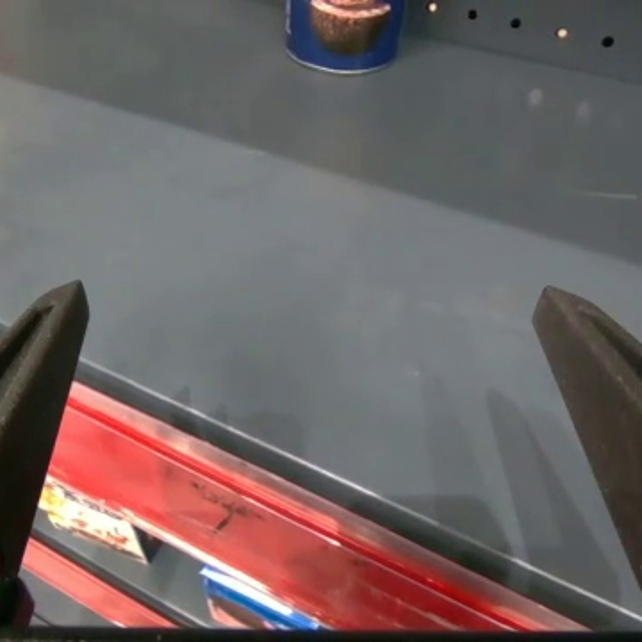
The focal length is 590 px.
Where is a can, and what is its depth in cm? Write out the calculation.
Location: (341, 32)
Endpoints: (288, 36), (398, 36)
Apparent size = 398 - 288 = 110 px
Real size ~ 6.7 cm
Depth = focal length * real size / apparent size = 590 * 6.7 / 110 = 35.9 cm
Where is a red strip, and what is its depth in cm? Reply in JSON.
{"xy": [334, 564], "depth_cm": 18.5}
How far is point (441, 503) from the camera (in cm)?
18.3
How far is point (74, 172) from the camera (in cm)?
27.7
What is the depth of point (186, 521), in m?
0.208
